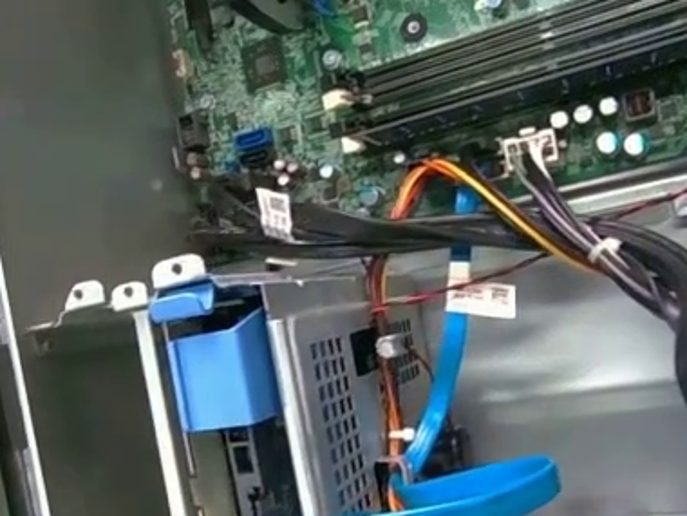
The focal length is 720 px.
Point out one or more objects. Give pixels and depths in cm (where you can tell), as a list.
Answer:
- metal cage (338, 375): 22.9 cm
- case wall (42, 158): 24.5 cm
- looping blue flat cable (432, 511)

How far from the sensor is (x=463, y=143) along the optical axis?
298 millimetres

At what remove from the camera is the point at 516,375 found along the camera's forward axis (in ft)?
1.045

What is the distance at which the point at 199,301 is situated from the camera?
0.187 metres

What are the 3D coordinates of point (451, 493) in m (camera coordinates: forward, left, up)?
(0.210, -0.032, -0.070)

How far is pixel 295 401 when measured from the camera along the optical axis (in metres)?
0.195

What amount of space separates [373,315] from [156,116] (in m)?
0.149

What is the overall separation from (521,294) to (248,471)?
169 mm

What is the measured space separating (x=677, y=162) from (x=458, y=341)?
11.1 centimetres

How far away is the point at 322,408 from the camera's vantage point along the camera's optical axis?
0.213 m

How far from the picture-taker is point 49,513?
0.665 feet

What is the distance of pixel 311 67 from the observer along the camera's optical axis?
336mm

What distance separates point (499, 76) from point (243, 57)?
12.3 cm

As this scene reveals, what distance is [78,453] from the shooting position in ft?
0.789

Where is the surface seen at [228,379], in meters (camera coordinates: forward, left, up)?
(0.190, 0.031, -0.033)

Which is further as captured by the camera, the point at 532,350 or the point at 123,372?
the point at 532,350

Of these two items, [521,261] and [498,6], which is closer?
[521,261]

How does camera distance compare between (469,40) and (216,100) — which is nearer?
(469,40)
